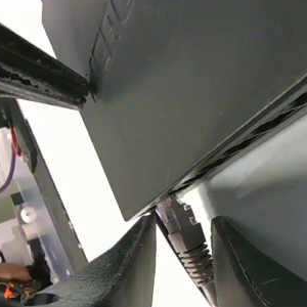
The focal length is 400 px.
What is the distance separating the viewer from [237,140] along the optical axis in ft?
0.30

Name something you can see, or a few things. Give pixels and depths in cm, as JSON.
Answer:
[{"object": "plug", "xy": [186, 237], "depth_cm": 14.1}]

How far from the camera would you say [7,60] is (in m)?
0.14

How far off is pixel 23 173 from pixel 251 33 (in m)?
0.71

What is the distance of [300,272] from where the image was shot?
113 millimetres

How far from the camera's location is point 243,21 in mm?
72

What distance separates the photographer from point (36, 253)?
0.99 meters

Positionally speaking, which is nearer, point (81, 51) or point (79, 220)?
point (81, 51)

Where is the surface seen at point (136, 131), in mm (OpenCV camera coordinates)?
(-5, -7, 132)

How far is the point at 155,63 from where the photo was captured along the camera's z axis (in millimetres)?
107

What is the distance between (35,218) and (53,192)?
1.298 feet

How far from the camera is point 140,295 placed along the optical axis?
9.6 centimetres

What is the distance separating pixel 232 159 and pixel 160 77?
0.03 m

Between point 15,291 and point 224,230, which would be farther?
point 15,291

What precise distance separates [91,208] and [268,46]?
29.2 cm

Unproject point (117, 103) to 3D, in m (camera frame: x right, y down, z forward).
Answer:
(-0.012, -0.017, 0.140)

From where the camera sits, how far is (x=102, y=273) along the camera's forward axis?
0.09m
